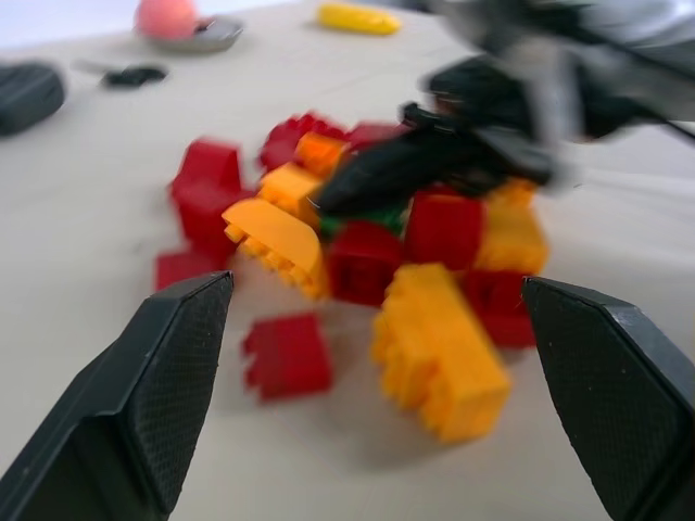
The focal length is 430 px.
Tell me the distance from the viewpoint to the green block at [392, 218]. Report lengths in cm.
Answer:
21.2 cm.
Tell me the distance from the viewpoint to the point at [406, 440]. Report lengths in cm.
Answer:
16.2 cm.
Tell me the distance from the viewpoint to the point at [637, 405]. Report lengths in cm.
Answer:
6.3 cm.
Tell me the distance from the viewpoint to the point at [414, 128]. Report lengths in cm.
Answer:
20.5 cm.
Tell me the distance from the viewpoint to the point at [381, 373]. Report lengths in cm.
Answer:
18.4 cm.
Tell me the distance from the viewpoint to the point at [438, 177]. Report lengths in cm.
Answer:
19.7 cm.
